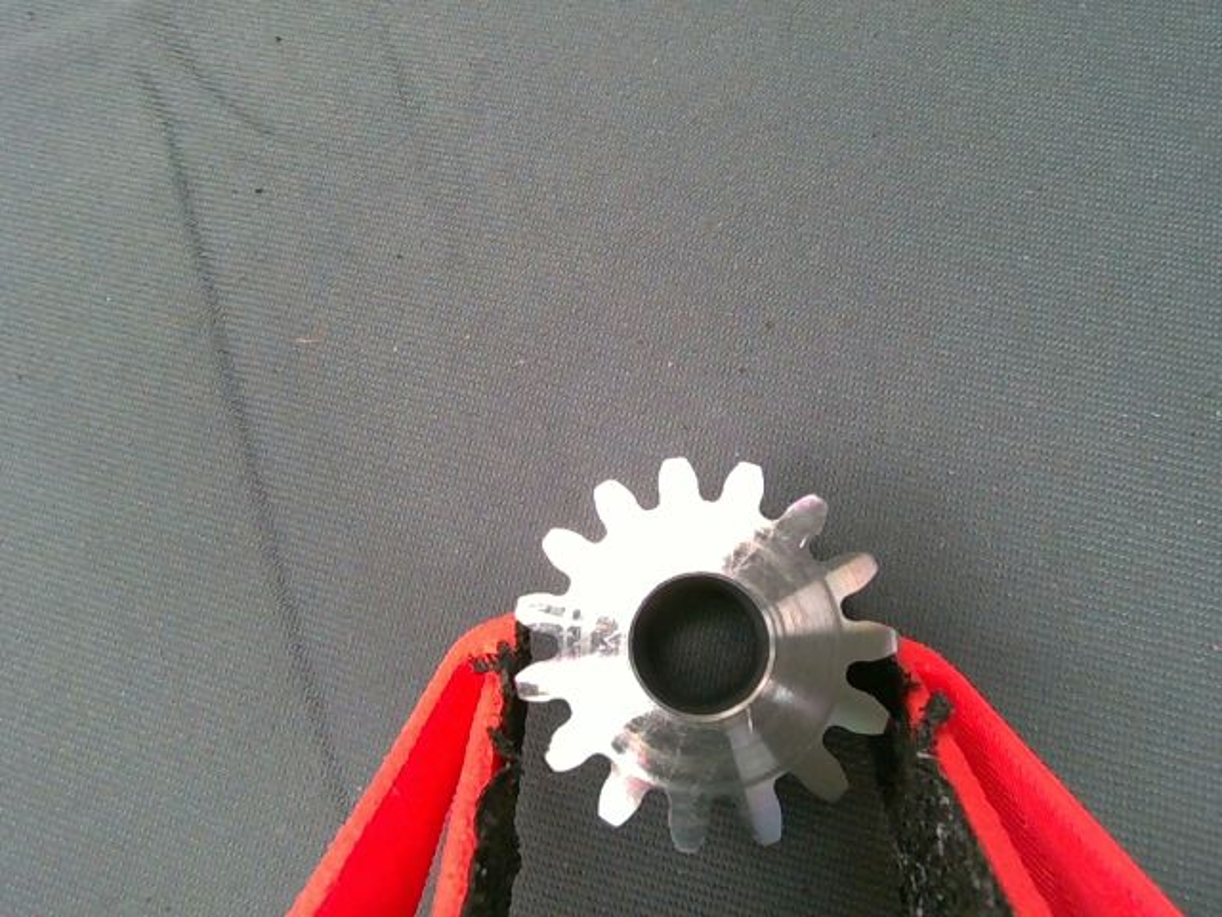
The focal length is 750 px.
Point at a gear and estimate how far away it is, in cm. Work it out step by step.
Location: (694, 554)
Edge pixels: (599, 543), (840, 793)
Apparent span = √((840 − 599)² + (793 − 543)²) = 347 px
Physical span ≈ 3.7 cm
Distance from the camera = focal length × physical span / apparent span = 750 × 3.7 / 347 = 8.0 cm
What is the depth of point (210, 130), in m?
0.128
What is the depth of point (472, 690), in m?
0.082
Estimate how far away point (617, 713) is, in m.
0.077
